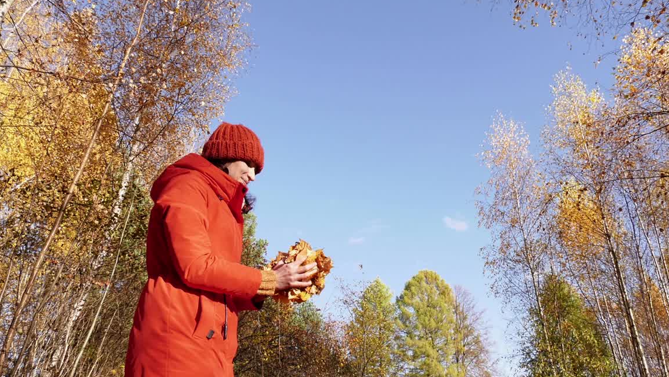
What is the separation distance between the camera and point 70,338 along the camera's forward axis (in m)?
4.84

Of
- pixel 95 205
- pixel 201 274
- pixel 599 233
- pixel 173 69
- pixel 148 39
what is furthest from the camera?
pixel 599 233

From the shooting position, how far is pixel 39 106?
21.9 ft

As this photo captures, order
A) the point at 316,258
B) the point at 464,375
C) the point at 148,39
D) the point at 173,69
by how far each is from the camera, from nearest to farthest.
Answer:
the point at 316,258, the point at 148,39, the point at 173,69, the point at 464,375

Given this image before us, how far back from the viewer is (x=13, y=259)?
4.20m

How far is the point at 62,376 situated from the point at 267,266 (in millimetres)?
3699

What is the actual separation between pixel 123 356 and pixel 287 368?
8.73 m

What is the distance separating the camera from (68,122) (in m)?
9.40

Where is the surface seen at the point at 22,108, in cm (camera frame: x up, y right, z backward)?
(207, -807, -1157)

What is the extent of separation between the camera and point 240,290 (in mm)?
1539

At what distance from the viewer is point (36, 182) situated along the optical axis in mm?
4287

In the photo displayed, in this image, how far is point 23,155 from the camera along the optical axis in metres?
12.7

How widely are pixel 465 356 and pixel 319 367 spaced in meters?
11.6

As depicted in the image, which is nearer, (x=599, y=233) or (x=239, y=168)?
(x=239, y=168)

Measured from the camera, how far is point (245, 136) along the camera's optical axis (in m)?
1.95

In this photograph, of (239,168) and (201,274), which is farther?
(239,168)

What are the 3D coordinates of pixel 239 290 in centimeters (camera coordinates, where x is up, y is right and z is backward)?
(-36, -33, -154)

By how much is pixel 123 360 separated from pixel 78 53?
587 centimetres

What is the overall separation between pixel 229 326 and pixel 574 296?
83.1 feet

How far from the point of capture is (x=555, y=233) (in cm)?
1552

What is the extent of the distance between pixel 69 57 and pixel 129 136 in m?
7.02

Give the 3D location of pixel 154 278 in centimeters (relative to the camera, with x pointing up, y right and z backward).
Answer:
(-32, -63, -155)

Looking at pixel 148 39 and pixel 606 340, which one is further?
pixel 606 340
